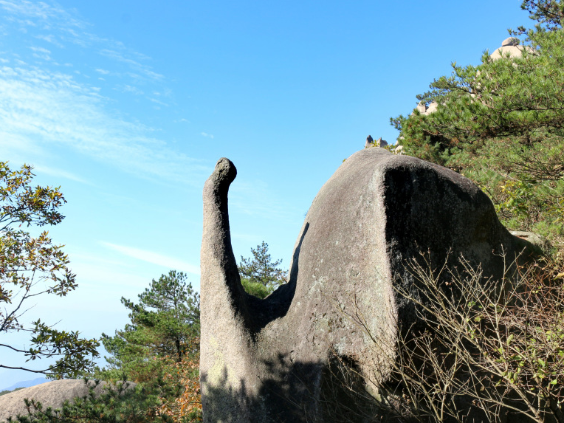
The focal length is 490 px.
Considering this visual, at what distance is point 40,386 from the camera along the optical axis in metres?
11.7

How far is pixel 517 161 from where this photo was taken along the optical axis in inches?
370

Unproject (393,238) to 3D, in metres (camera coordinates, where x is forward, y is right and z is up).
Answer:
(4.97, 1.13, -0.28)

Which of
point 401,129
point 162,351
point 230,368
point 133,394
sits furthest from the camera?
point 162,351

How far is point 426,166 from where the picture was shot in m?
5.36

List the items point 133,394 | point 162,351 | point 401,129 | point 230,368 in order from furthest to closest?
point 162,351 → point 401,129 → point 133,394 → point 230,368

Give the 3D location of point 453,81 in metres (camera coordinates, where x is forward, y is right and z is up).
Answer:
(10.33, 3.65, 2.76)

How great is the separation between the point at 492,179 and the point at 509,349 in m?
5.77

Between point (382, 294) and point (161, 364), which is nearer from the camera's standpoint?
point (382, 294)

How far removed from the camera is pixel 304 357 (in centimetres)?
533

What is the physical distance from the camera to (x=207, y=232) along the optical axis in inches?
257

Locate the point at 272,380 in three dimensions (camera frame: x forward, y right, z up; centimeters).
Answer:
(552, -10, -189)

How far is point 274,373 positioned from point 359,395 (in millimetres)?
1060

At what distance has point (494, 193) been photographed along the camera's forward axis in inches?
386

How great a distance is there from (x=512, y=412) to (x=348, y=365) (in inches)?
78.2

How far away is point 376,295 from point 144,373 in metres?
9.34

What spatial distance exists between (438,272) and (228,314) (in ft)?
8.38

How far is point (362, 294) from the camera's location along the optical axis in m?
5.11

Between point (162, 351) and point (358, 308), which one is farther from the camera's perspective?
point (162, 351)

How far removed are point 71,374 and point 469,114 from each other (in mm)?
8908

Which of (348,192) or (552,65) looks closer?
(348,192)

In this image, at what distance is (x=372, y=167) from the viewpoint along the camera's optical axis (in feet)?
17.9

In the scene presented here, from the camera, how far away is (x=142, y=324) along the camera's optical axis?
1523 centimetres
